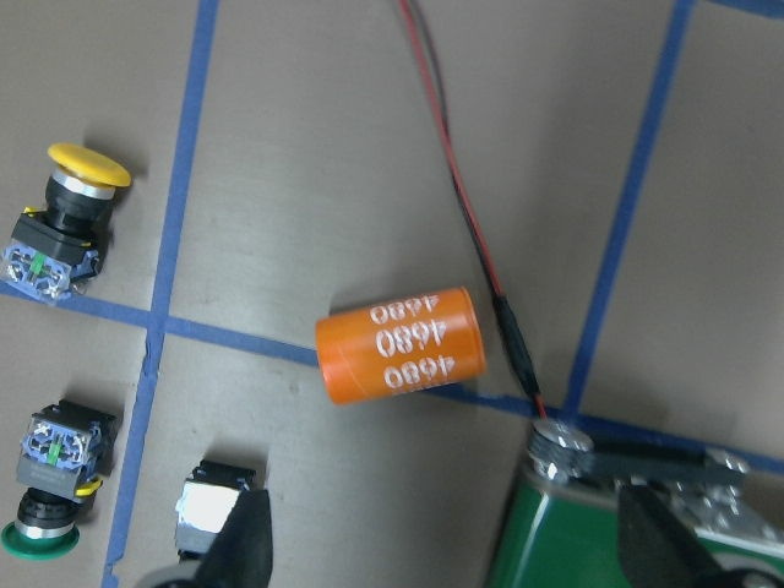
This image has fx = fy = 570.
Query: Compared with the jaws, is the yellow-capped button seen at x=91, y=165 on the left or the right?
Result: left
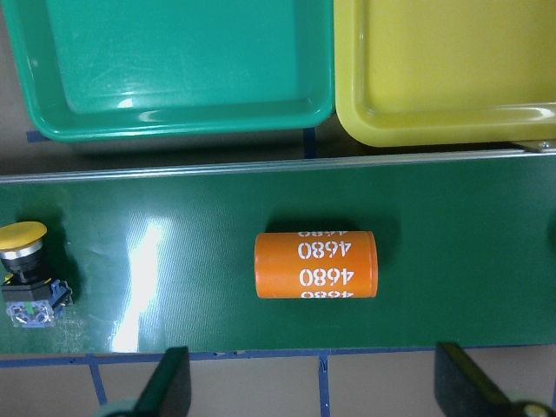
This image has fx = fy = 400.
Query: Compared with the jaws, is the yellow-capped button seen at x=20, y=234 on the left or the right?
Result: left
